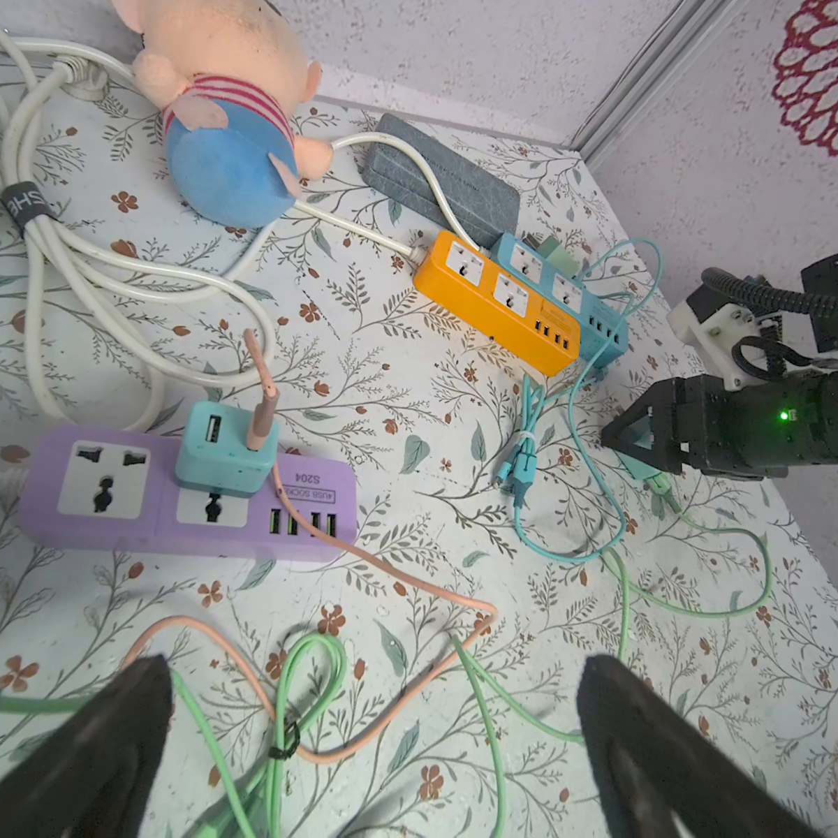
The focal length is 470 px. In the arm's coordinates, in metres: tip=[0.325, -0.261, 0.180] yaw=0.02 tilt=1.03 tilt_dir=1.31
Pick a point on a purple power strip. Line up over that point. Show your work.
Purple power strip: at (154, 530)
Spot straight below the gripper: (242, 688)
Offset right in the picture ≈ -0.053 m
Offset up in the picture ≈ 0.059 m
Picture right, in the arm's axes = (cos(yaw), sin(yaw)) = (cos(0.02), sin(0.02)) = (1.000, 0.020)
Picture up, in the arm's axes = (-sin(yaw), cos(yaw)) = (-0.020, 1.000)
Move = offset right × picture right + offset up × picture up = -0.053 × (1.000, 0.020) + 0.059 × (-0.020, 1.000) = (-0.054, 0.058) m
Goal = tip + move = (0.325, -0.261) + (-0.054, 0.058) = (0.271, -0.203) m
Distance to move = √((-0.054)² + 0.058²) = 0.079 m
Already lined up (within 0.02 m)? 0.079 ≥ 0.02, so no
